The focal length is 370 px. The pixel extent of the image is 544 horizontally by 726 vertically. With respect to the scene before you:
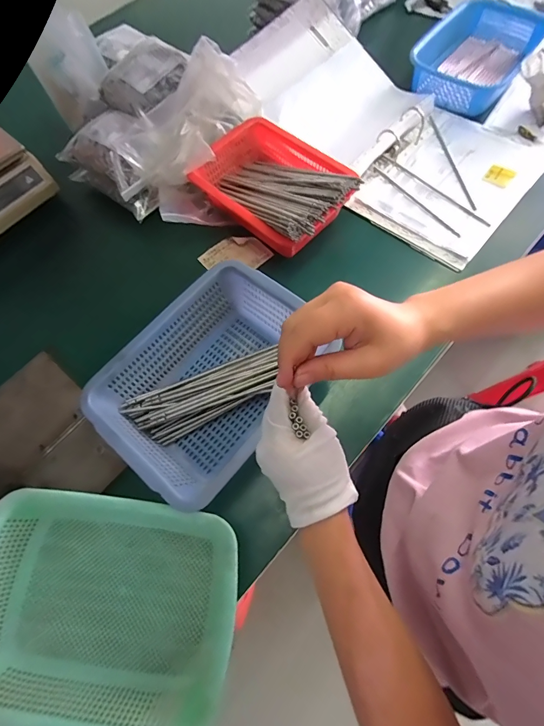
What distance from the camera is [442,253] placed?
0.625 metres

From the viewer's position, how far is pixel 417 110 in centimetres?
67.3

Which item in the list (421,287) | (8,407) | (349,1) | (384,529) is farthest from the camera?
(349,1)

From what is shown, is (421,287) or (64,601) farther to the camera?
(421,287)

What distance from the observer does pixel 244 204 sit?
1.996 feet

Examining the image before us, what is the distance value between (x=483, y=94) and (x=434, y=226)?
11.68 inches

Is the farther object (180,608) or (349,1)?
(349,1)

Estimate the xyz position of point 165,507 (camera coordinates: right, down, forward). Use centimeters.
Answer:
(-12.7, 17.2, 43.5)

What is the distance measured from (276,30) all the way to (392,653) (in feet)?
3.301

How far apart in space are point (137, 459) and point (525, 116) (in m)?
0.977

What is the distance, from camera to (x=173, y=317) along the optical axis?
0.551 metres

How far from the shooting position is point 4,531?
432 millimetres

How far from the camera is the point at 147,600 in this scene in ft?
1.536

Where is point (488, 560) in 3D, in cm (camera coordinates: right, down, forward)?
(13.4, 12.3, 22.7)

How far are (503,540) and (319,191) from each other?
1.726 feet

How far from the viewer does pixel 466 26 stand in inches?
32.39

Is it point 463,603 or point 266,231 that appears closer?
point 463,603

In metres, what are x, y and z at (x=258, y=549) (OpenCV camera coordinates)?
(-0.017, 0.237, 0.464)

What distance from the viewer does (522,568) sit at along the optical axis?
19.7 cm

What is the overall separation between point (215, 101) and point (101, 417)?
1.934 feet

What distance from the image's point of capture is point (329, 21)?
74.6 centimetres

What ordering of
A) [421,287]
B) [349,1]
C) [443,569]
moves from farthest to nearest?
[349,1] > [421,287] > [443,569]

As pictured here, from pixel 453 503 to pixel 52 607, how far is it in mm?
490
